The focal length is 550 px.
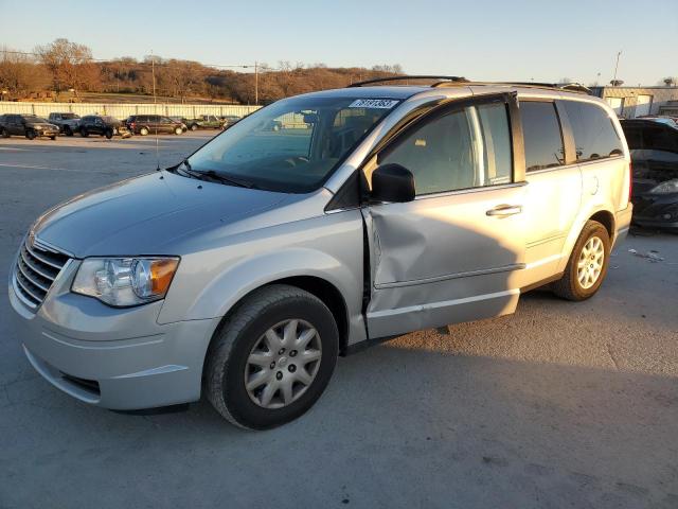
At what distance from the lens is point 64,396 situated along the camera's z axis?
3258 millimetres

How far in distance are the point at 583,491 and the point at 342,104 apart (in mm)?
2685

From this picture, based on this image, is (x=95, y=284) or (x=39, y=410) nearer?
(x=95, y=284)

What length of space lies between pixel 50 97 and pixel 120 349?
3468 inches

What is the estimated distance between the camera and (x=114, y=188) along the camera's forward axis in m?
3.64

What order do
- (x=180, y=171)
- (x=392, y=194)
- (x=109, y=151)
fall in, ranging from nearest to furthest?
(x=392, y=194) < (x=180, y=171) < (x=109, y=151)

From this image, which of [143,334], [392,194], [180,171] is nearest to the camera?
[143,334]

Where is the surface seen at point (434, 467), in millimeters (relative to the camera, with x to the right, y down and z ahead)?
(470, 1042, 2705)

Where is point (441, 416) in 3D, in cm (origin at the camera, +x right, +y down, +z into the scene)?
(59, 93, 316)

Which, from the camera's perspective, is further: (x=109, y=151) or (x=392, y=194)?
(x=109, y=151)

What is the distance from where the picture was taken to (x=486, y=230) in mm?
3643

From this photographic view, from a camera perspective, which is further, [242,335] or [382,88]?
[382,88]

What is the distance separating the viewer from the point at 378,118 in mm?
3385

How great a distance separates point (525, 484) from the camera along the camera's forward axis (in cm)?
260

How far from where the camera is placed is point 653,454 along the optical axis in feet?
9.35

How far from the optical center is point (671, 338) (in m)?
4.35

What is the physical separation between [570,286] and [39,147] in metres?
26.3

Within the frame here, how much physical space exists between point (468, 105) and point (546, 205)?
3.29ft

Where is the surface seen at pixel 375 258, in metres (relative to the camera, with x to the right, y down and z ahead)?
(0.21, 0.02, 3.19)

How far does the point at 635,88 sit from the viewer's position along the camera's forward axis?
2621 inches

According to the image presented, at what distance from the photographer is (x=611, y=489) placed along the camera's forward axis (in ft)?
8.46

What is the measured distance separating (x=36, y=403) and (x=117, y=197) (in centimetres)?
127

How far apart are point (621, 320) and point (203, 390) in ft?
11.9
